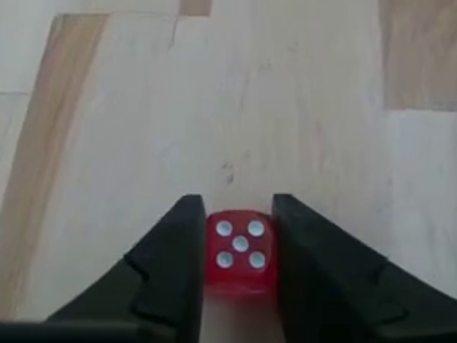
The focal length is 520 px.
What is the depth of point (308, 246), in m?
0.08
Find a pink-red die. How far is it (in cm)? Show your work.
Position in the image: (239, 230)
Edge pixels: (241, 210), (241, 295)
Size in pixels = 295 - 210 = 85 px
Physical size ≈ 1.6 cm
Distance = focal length · physical size / size in pixels = 520 · 1.6 / 85 = 9.8 cm
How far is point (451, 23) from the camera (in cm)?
12.3
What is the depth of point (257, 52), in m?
0.13
